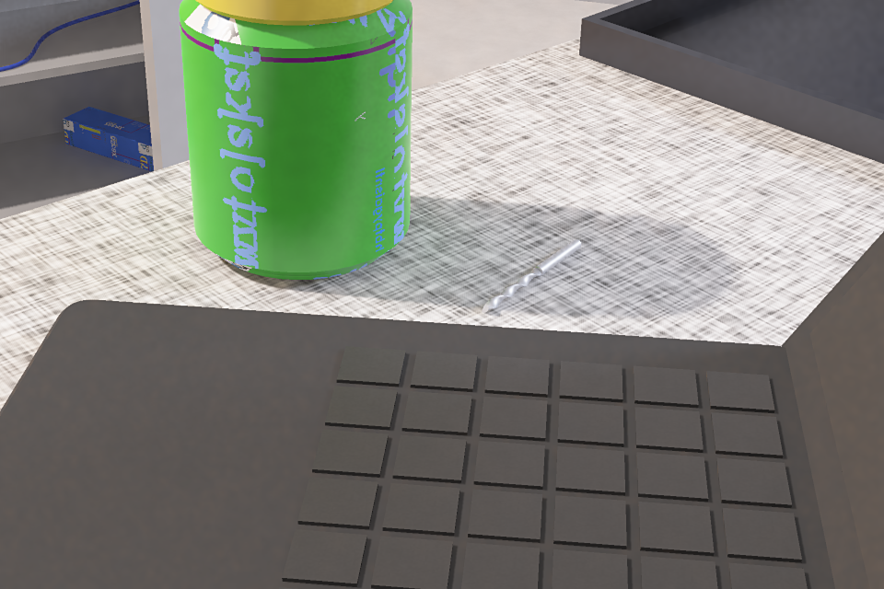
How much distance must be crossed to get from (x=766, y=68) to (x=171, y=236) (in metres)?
0.26

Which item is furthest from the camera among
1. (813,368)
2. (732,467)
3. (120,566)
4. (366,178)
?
(366,178)

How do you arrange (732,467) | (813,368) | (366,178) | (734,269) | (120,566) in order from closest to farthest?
(120,566) → (732,467) → (813,368) → (366,178) → (734,269)

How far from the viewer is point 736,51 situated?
61.1 centimetres

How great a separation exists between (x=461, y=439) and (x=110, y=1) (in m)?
1.57

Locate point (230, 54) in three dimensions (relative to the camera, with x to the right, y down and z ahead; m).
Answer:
(-0.058, -0.066, 0.407)

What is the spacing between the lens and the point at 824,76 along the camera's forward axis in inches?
23.22

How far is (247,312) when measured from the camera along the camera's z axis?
0.41 m

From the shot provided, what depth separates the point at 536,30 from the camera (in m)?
3.23

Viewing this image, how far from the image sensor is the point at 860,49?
61.8cm

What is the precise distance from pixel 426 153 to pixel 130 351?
0.563 ft

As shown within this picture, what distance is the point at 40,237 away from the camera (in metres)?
0.47

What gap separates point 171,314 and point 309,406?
0.195 feet

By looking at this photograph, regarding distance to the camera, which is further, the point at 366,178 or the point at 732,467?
the point at 366,178

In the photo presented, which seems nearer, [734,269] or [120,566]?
[120,566]

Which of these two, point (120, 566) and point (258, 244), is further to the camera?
point (258, 244)

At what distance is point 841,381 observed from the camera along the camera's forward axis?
357mm

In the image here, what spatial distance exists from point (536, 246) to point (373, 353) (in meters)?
0.10

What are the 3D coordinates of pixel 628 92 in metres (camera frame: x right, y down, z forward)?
(0.073, -0.080, 0.579)

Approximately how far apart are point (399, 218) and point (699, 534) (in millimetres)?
162

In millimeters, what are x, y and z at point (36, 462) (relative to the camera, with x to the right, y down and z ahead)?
(-95, 39, 345)

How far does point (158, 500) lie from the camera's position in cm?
33.4

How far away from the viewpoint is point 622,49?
59.5cm
